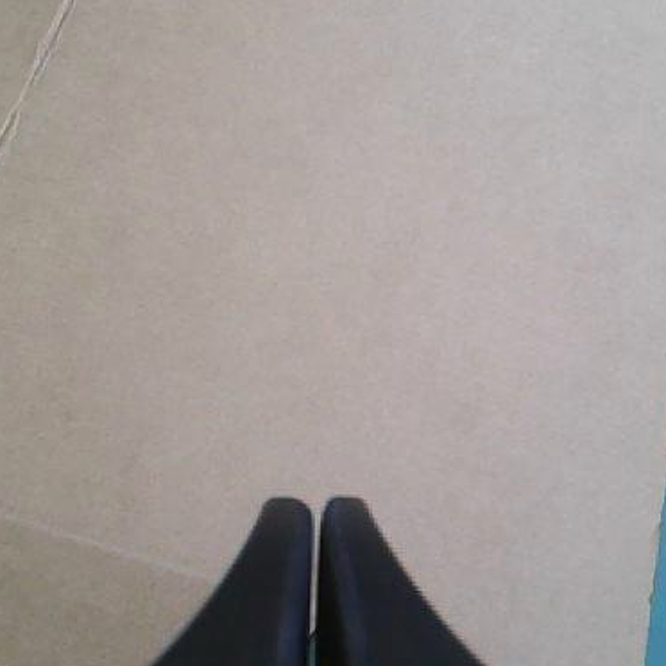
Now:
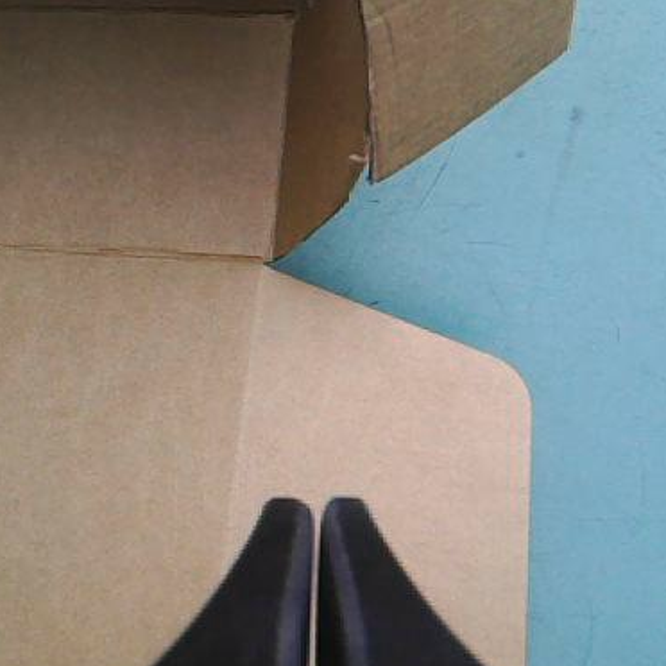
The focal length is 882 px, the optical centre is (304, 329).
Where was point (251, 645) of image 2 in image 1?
on the gripper
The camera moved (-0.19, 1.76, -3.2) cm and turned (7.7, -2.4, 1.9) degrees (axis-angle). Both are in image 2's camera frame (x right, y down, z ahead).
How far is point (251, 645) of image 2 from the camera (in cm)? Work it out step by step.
In image 1: it moves with the camera, so can't triangulate
Depth by eye ≈ 8.2 cm
